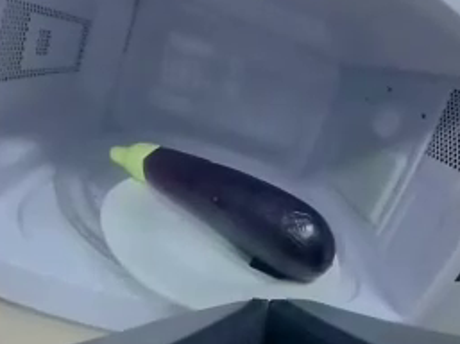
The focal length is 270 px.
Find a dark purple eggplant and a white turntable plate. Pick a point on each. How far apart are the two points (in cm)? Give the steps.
Dark purple eggplant: pixel (240, 217), depth ≈ 14.2 cm
White turntable plate: pixel (151, 249), depth ≈ 13.9 cm
Gap across the image ≈ 5.3 cm
Depth gap = 14.2 - 13.9 = 0.3 cm
Straight-line distance = √(gap across the image² + depth gap²) = √(5.3² + 0.3²) = 5.3 cm
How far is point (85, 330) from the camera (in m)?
0.129
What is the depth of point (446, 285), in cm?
16.7
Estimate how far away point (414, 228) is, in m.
0.191
